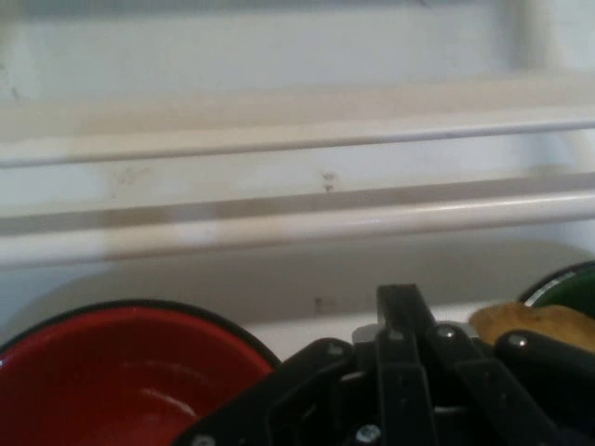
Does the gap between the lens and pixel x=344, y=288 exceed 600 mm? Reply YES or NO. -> NO
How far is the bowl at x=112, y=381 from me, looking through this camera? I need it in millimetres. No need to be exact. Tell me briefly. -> Roughly 260 mm from the viewpoint.
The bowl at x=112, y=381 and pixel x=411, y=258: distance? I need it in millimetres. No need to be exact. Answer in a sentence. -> The distance is about 178 mm.
